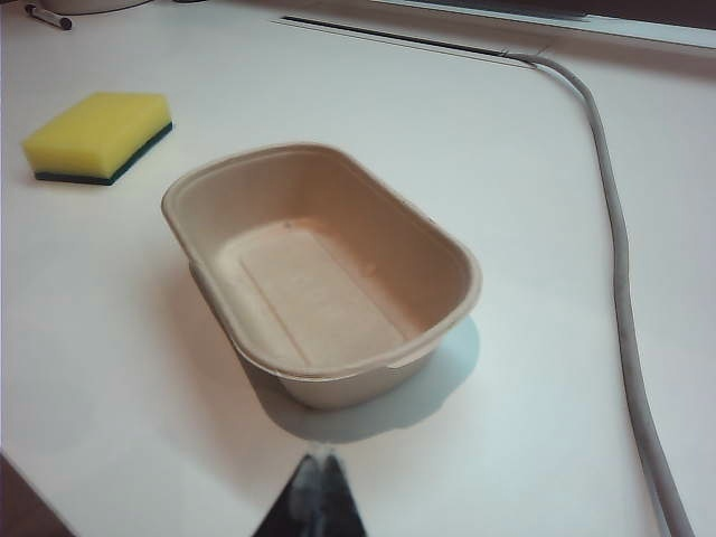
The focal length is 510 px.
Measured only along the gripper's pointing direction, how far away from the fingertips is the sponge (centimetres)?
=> Roughly 30.5 centimeters.
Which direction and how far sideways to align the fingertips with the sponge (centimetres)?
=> 20.1 centimeters left.
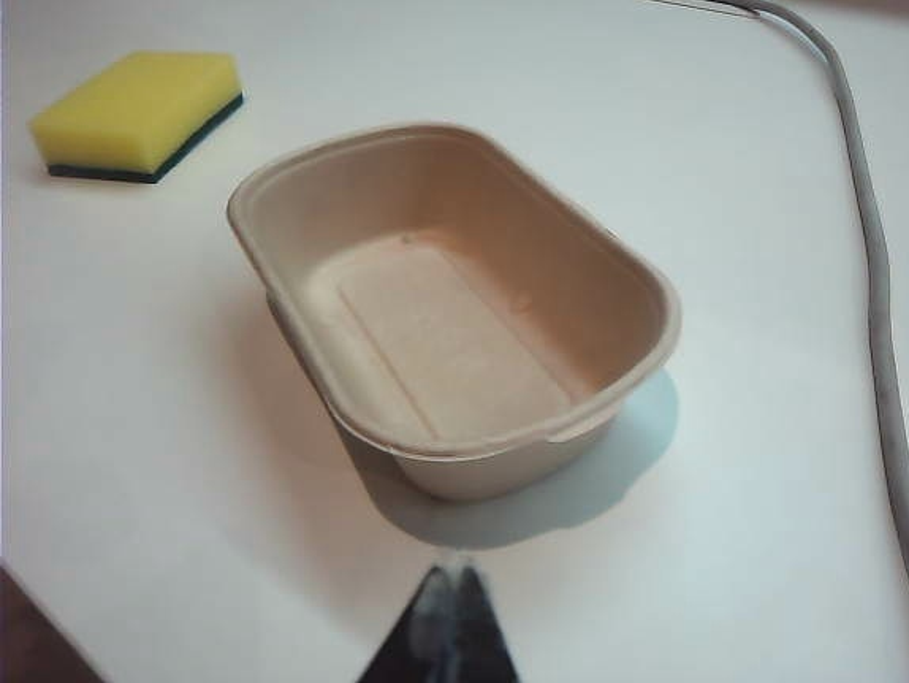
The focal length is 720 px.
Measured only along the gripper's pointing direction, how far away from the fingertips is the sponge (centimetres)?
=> Roughly 30.7 centimeters.
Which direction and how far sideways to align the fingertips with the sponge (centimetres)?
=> 20.1 centimeters left.
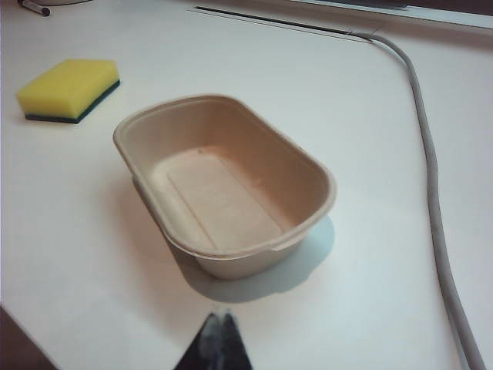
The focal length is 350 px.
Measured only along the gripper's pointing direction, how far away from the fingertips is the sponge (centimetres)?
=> Roughly 31.2 centimeters.
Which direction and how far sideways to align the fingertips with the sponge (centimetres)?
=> 19.7 centimeters left.
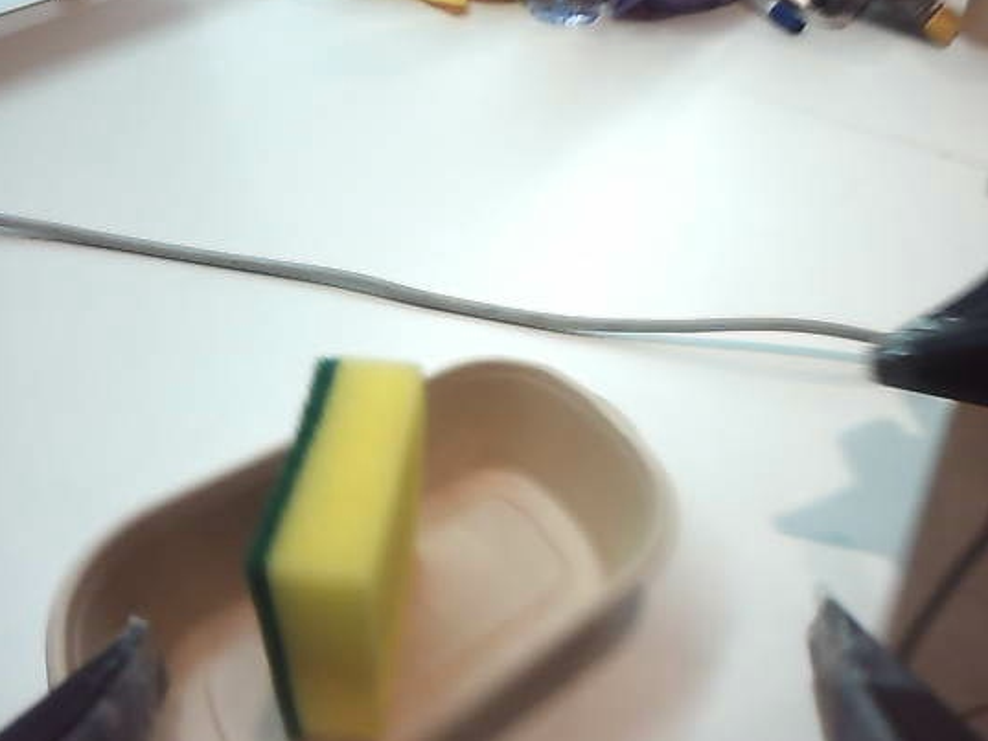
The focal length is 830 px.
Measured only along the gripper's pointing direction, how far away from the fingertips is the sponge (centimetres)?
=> Roughly 7.9 centimeters.
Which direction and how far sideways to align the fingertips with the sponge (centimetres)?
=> 4.7 centimeters left.
